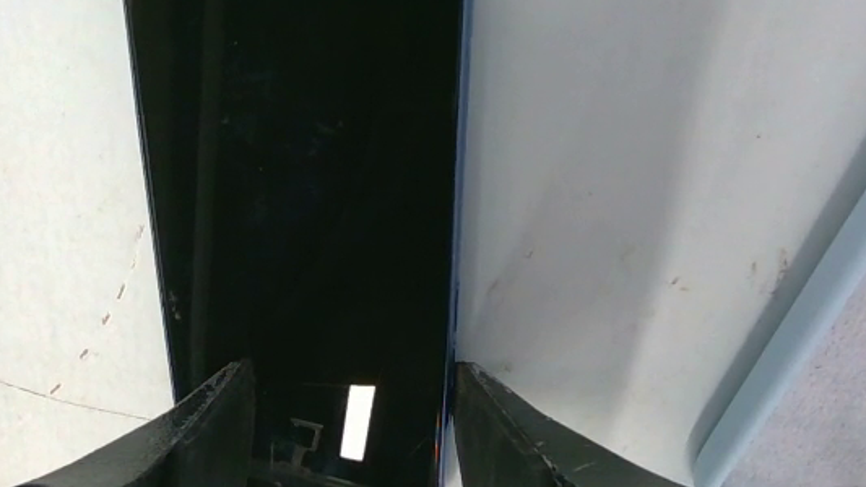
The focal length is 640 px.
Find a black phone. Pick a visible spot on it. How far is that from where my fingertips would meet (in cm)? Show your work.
Where the fingertips would meet: at (353, 373), depth ≈ 14.9 cm
Black phone: at (298, 30), depth ≈ 12.4 cm
Ahead = object depth − fingertip depth = 12.4 − 14.9 = -2.5 cm
Right of the fingertips ≈ -1.1 cm
Down from the fingertips ≈ -7.0 cm
Distance = √(ahead² + right² + down²) = √((-2.5)² + (-1.1)² + (-7.0)²) = 7.5 cm
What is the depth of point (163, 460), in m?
0.088
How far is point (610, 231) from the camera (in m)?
0.128
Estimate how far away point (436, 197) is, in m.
0.130
